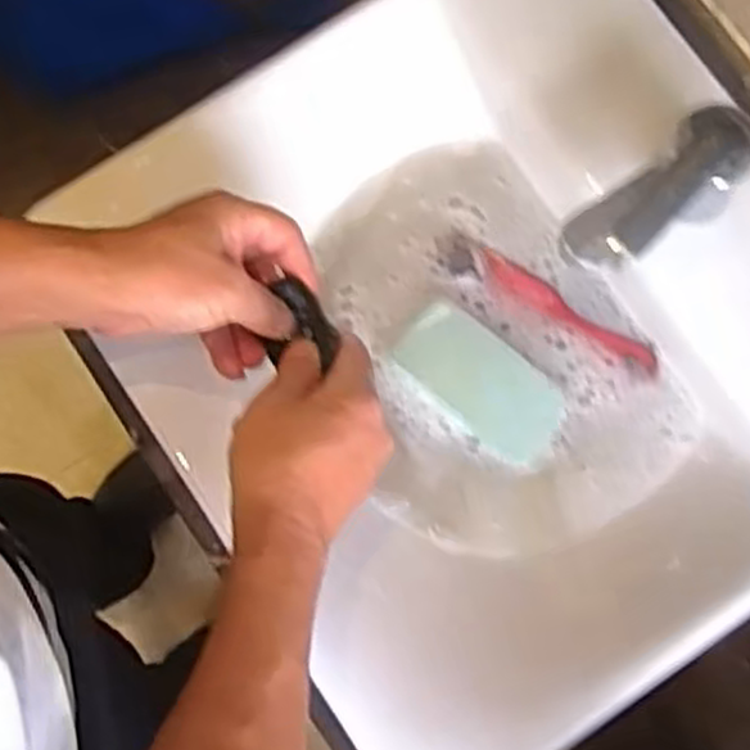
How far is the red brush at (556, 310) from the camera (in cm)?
65.5
